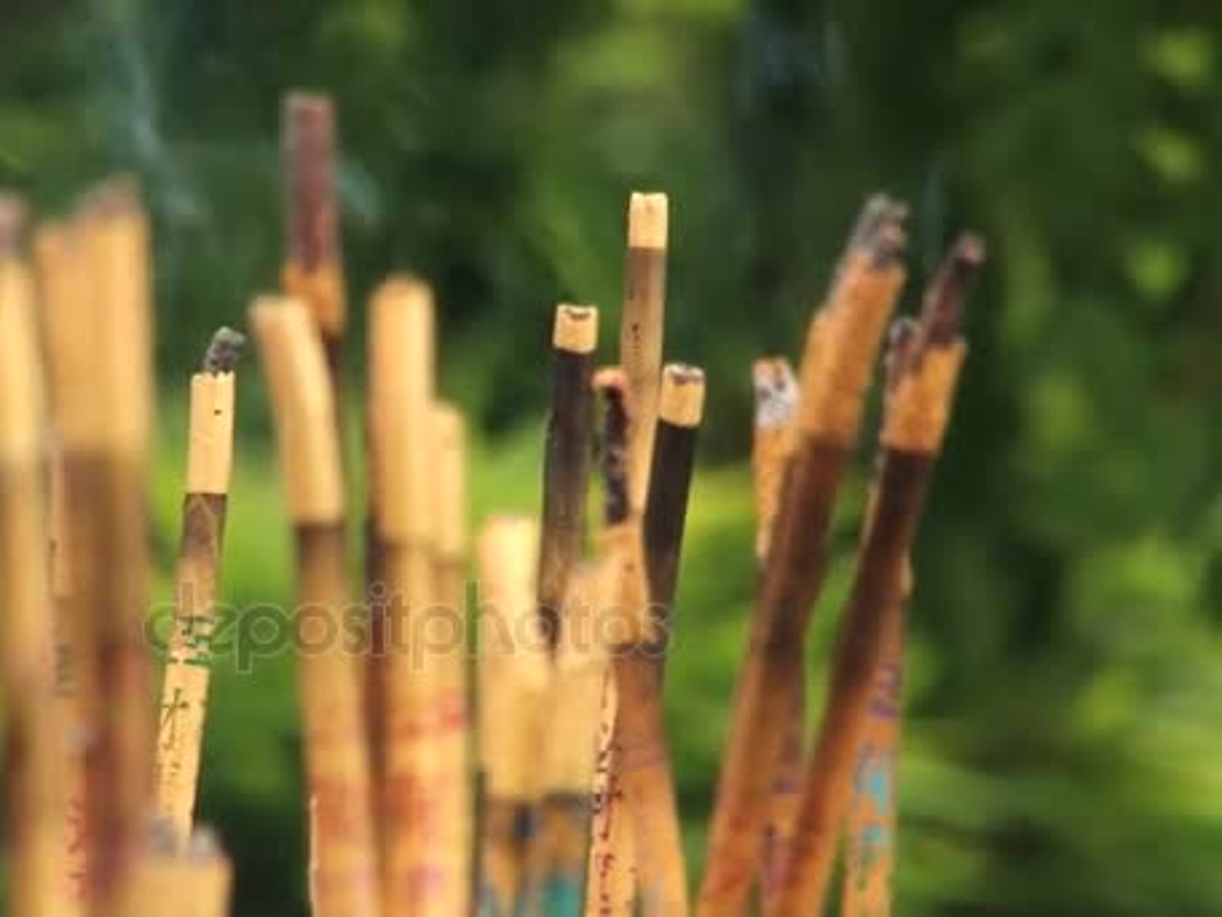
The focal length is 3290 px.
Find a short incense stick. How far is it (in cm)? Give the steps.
Position in the image: (765, 502)
Edge pixels: (770, 357), (770, 899)
Apparent span = 899 - 357 = 542 px
True span: about 8.0 cm
Depth = focal length * true span / apparent span = 3290 * 8.0 / 542 = 48.6 cm
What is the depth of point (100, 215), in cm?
34.6
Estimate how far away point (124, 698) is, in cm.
36.1
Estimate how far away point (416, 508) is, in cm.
40.7
